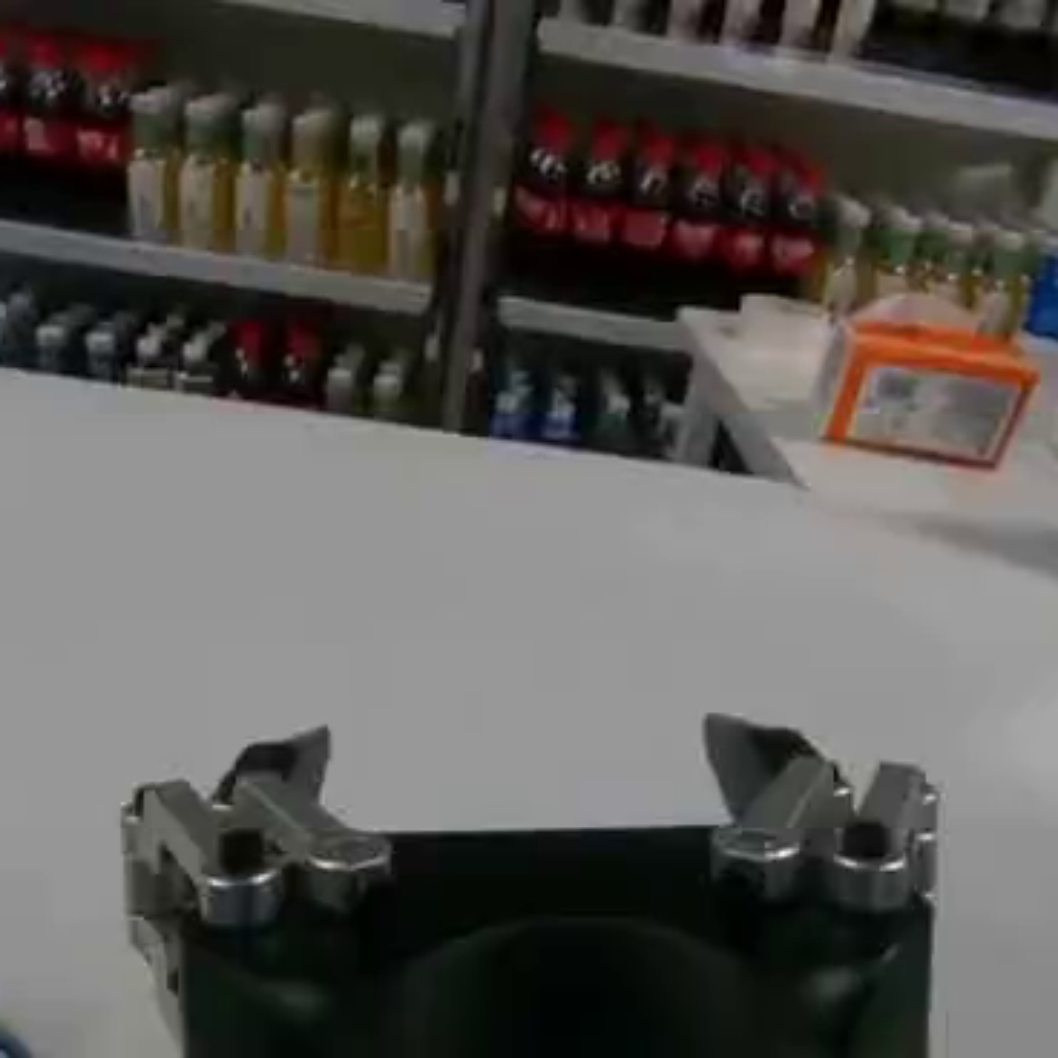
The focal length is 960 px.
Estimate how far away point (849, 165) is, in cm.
155.5
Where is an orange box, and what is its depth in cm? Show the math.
Pixel: (932, 386)
Endpoints: (828, 375), (1024, 409)
Size in the image = √((1024 − 828)² + (409 − 375)²) = 199 px
True size ≈ 15.5 cm
Distance = focal length × true size ÷ size in the image = 960 × 15.5 ÷ 199 = 74.8 cm
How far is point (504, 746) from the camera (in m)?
0.371
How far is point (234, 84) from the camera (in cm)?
151.0
